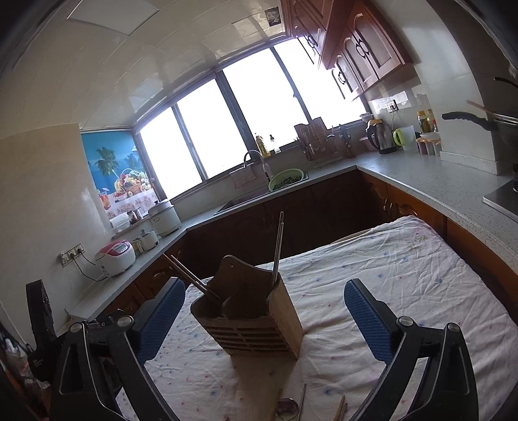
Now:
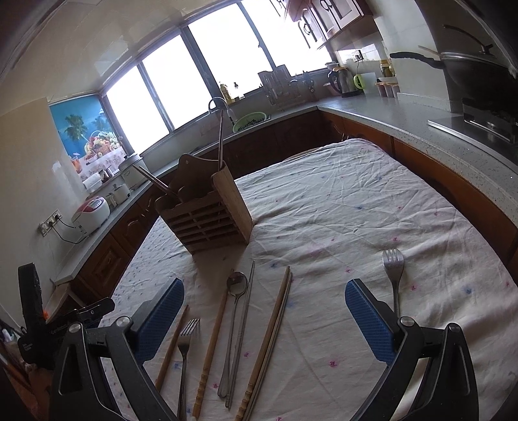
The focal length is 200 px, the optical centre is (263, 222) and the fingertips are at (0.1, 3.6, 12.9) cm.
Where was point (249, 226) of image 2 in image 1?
[299, 338]
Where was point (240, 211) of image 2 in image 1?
[293, 327]
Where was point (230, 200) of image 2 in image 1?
[285, 322]
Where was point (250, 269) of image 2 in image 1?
[301, 393]
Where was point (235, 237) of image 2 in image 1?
[284, 353]
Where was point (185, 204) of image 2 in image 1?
[230, 321]
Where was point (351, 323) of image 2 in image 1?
out of view
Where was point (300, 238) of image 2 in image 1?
[357, 362]
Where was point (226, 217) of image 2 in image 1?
[278, 339]
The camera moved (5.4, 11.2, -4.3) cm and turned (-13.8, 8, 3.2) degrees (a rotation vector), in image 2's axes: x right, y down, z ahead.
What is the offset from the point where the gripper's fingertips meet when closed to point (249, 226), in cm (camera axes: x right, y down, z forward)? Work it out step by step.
Same point in image 1: (299, 338)
Lens distortion: too large to triangulate
Estimated depth ≈ 38.3 cm
Right of the camera = (x − centre x) × depth ÷ focal length = (249 − 263) × 38.3 ÷ 200 = -2.7 cm
Down from the camera = (y − centre y) × depth ÷ focal length = (226 − 222) × 38.3 ÷ 200 = 0.8 cm
From the fingertips = (right, down, depth) − fingertips = (-2.7, 0.8, 38.3) − (0.1, 3.6, 12.9) = (-2.8, -2.8, 25.4) cm
If I closed now, would that point be between the fingertips? no
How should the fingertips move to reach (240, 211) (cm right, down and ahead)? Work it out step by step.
Same point in image 1: (293, 327)
Lens distortion: too large to triangulate
Estimated depth ≈ 35.9 cm
Right of the camera = (x − centre x) × depth ÷ focal length = (240 − 263) × 35.9 ÷ 200 = -4.1 cm
Down from the camera = (y − centre y) × depth ÷ focal length = (211 − 222) × 35.9 ÷ 200 = -2.0 cm
From the fingertips = (right, down, depth) − fingertips = (-4.1, -2.0, 35.9) − (0.1, 3.6, 12.9) = (-4.2, -5.6, 23.0) cm
If I closed now, would that point be between the fingertips? no
